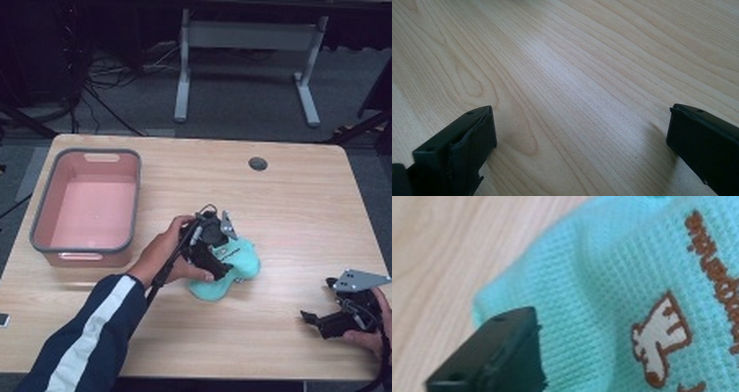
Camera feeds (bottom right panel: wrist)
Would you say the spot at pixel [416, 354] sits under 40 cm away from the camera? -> Yes
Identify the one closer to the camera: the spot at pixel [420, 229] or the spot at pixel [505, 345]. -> spot at pixel [505, 345]
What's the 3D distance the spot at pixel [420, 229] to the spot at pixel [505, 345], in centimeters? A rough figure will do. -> 14
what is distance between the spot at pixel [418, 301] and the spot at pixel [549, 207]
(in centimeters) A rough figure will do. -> 7
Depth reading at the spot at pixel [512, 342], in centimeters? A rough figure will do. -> 9
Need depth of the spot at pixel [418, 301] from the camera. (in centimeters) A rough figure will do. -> 19
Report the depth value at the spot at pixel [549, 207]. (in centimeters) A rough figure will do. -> 19
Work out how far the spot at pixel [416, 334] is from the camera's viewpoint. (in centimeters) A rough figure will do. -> 19
